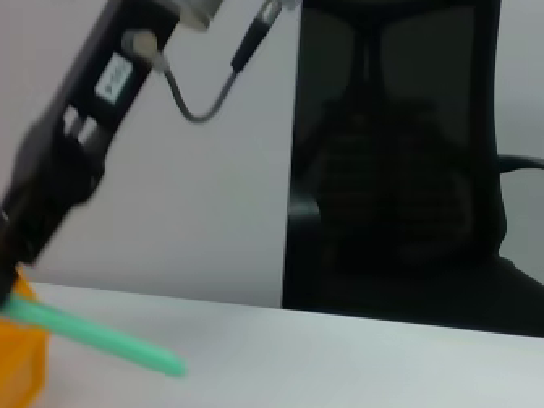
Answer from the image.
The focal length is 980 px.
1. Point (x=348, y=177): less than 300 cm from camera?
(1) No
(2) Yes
(2)
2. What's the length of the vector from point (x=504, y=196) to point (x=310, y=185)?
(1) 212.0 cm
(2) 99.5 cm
(2)
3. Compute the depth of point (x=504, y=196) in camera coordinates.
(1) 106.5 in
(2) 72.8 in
(1)
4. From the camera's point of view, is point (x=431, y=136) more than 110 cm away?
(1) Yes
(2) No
(1)
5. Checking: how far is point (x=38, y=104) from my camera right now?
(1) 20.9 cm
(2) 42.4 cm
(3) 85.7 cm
(3)
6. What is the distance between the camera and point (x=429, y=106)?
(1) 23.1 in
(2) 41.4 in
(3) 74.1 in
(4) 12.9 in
(3)
